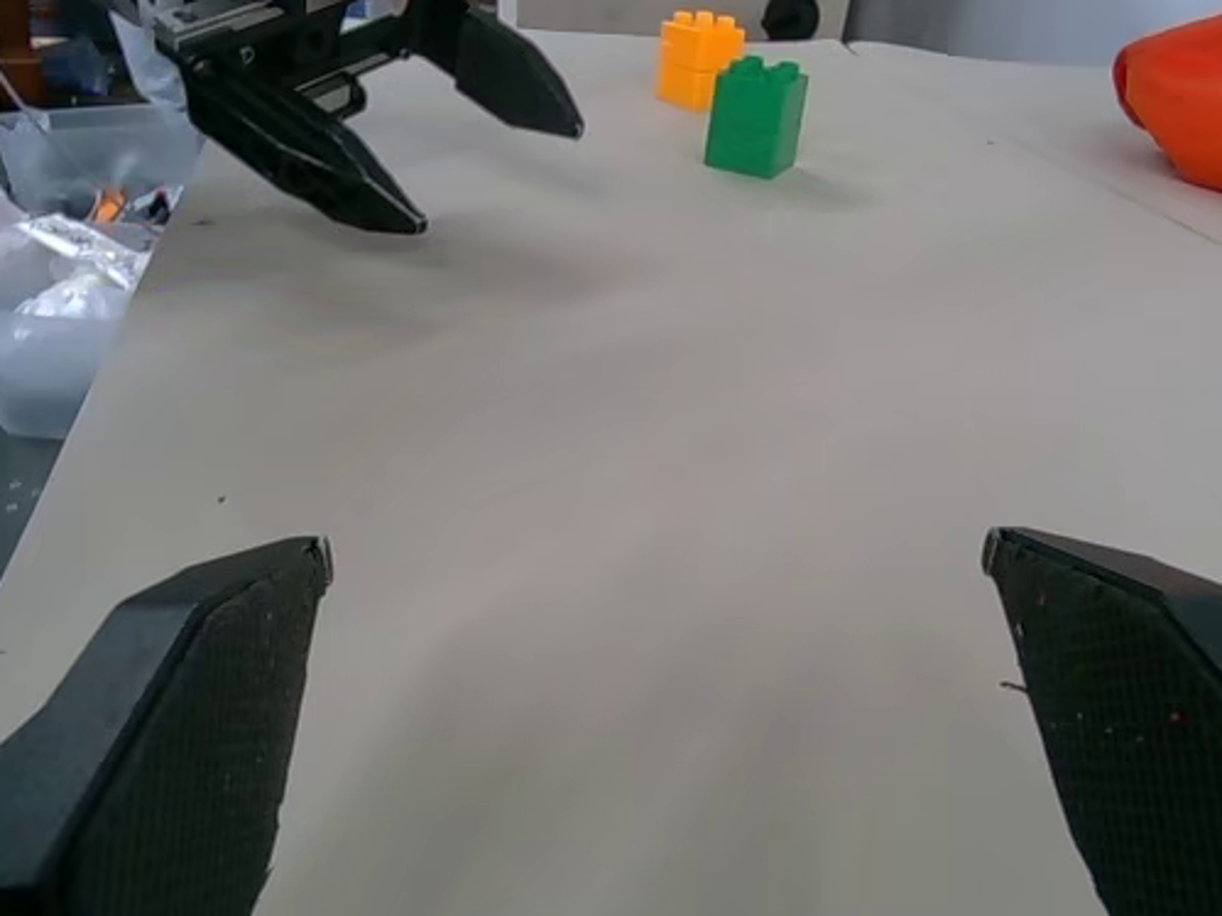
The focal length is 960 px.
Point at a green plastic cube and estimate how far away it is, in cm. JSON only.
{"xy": [757, 113], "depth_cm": 39.3}
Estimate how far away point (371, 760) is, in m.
0.139
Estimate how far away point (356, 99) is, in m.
0.312
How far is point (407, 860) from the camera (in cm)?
12.5
